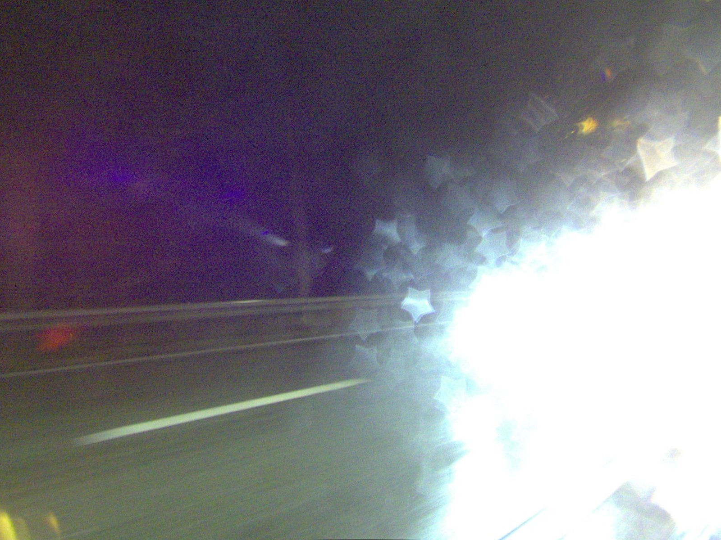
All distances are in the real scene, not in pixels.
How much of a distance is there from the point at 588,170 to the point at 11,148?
3190 centimetres

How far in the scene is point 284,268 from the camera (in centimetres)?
2580

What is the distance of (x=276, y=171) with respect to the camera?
2645cm

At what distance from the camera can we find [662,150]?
2669 cm

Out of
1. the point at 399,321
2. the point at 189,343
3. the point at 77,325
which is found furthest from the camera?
the point at 399,321

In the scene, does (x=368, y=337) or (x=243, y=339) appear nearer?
(x=243, y=339)

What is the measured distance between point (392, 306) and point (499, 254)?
10.4 m

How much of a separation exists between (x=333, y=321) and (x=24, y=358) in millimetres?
6732

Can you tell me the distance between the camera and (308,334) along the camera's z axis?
9601mm

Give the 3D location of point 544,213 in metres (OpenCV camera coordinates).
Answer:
(24.47, -7.19, 58.99)

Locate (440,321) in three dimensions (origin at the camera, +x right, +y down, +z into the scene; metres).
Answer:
(2.19, 1.35, 12.25)

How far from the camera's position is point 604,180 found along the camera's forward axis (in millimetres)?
30223

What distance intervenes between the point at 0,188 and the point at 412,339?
32.2 feet

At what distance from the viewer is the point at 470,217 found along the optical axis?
40.6m

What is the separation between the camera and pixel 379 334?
33.4 feet

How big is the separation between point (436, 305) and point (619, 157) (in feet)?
73.0

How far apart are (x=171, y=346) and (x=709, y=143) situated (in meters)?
31.4

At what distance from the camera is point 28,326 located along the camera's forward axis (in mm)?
6845

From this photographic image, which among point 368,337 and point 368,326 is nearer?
point 368,337

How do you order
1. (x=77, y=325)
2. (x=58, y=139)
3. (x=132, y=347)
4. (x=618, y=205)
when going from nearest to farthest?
(x=77, y=325), (x=132, y=347), (x=58, y=139), (x=618, y=205)

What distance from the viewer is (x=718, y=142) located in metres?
25.9

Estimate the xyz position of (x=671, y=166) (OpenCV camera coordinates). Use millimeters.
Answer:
(17892, -5710, 25439)
